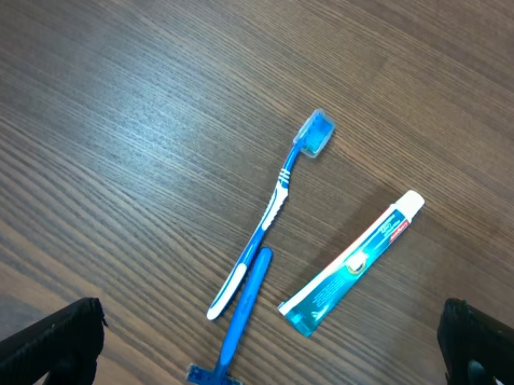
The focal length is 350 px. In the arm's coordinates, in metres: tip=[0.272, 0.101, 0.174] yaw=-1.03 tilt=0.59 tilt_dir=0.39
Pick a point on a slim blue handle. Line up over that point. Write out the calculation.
Slim blue handle: pixel (257, 273)
Where the gripper would land: (248, 264)
Gap right in the picture ~ 0.006 m
Gap up in the picture ~ -0.007 m
Picture right, in the arm's axes = (cos(yaw), sin(yaw)) = (cos(-1.03), sin(-1.03)) = (0.515, -0.857)
Picture up, in the arm's axes = (-sin(yaw), cos(yaw)) = (0.857, 0.515)
Move = gap right * picture right + gap up * picture up = 0.006 * (0.515, -0.857) + (-0.007) * (0.857, 0.515) = (-0.003, -0.009) m
Target = tip + move = (0.272, 0.101) + (-0.003, -0.009) = (0.269, 0.092) m
Length of the move = sqrt((-0.003)**2 + (-0.009)**2) = 0.009 m
Already lined up (within 0.02 m)? 0.009 < 0.02, so yes
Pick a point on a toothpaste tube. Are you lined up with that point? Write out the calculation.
Toothpaste tube: pixel (307, 307)
Where the gripper would land: (248, 264)
Gap right in the picture ~ 0.046 m
Gap up in the picture ~ -0.034 m
Picture right, in the arm's axes = (cos(yaw), sin(yaw)) = (cos(-1.03), sin(-1.03)) = (0.515, -0.857)
Picture up, in the arm's axes = (-sin(yaw), cos(yaw)) = (0.857, 0.515)
Move = gap right * picture right + gap up * picture up = 0.046 * (0.515, -0.857) + (-0.034) * (0.857, 0.515) = (-0.005, -0.057) m
Target = tip + move = (0.272, 0.101) + (-0.005, -0.057) = (0.267, 0.044) m
Length of the move = sqrt((-0.005)**2 + (-0.057)**2) = 0.057 m
Lined up (within 0.02 m)? 0.057 >= 0.02, so no
